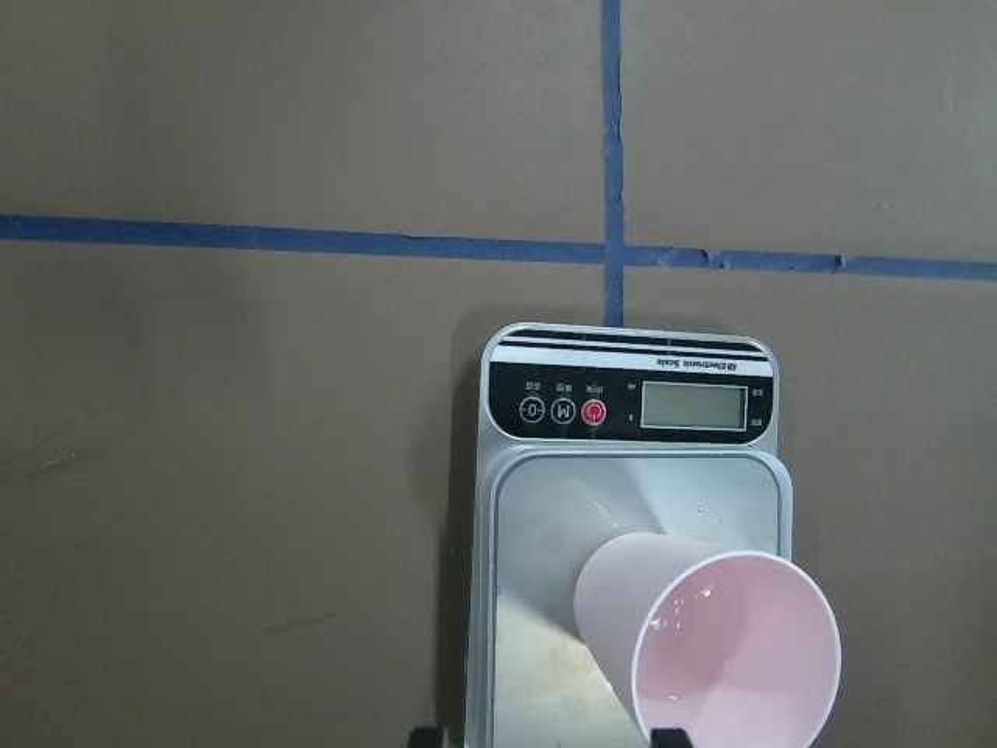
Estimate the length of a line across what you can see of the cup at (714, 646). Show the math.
True span ≈ 9.6 cm
Edges: (577, 624), (839, 666)
Span in the image = √((839 - 577)² + (666 - 624)²) = 265 px
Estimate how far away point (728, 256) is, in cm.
36.7
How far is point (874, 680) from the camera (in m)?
0.389
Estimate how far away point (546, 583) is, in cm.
31.0
